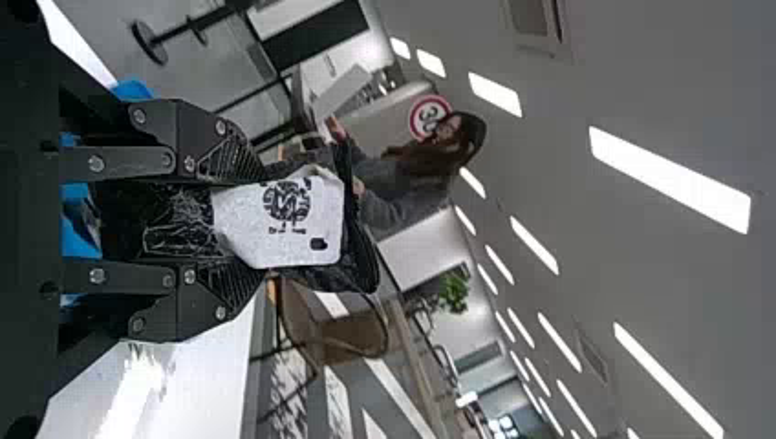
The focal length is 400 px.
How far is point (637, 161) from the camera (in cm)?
268.8
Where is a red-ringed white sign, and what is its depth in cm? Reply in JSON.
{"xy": [432, 107], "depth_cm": 395.2}
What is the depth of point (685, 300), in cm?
293.7
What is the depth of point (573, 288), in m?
4.842
